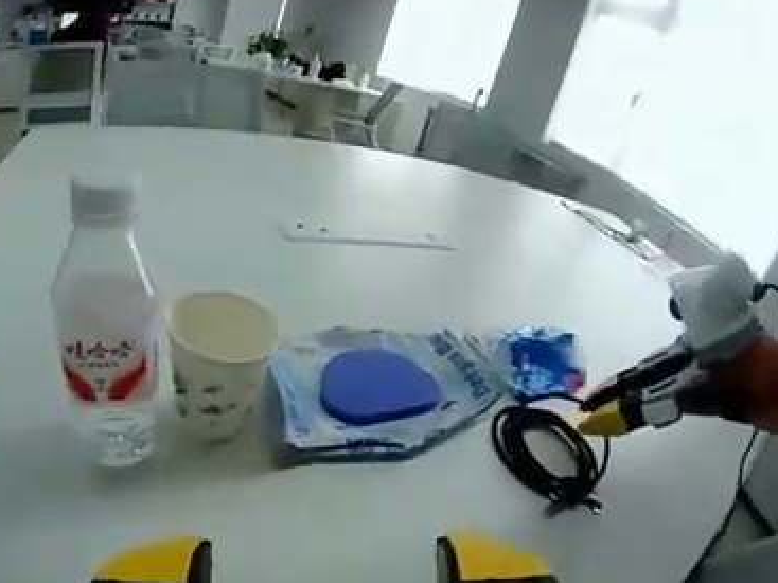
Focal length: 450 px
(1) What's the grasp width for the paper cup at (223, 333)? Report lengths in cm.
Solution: Approximately 5.6 centimeters.
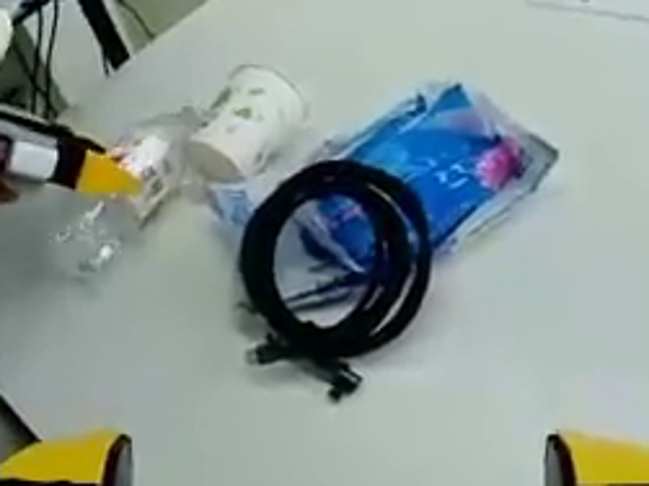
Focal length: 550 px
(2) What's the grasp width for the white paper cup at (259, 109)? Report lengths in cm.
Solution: Approximately 5.5 centimeters.
